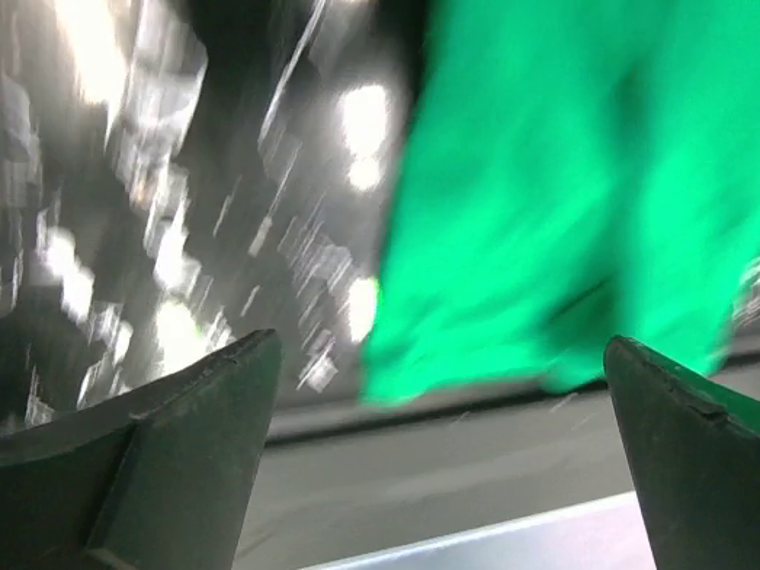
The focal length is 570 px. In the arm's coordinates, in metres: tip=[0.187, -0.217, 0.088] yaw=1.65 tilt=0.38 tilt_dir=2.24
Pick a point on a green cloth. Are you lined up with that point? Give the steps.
Green cloth: at (638, 82)
Going straight down, the gripper lands at: (381, 203)
Error right in the image: about 0.083 m
Error up in the image: about 0.045 m
Image right, in the arm's axes = (cos(yaw), sin(yaw)) = (cos(1.65), sin(1.65)) = (-0.079, 0.997)
Image up, in the arm's axes = (-sin(yaw), cos(yaw)) = (-0.997, -0.079)
Move = error right * image right + error up * image up = 0.083 * (-0.079, 0.997) + 0.045 * (-0.997, -0.079) = (-0.051, 0.079) m
Goal = tip + move = (0.187, -0.217) + (-0.051, 0.079) = (0.136, -0.138) m
Distance to move = sqrt((-0.051)^2 + 0.079^2) = 0.094 m
Lined up (within 0.02 m)? 0.094 >= 0.02, so no
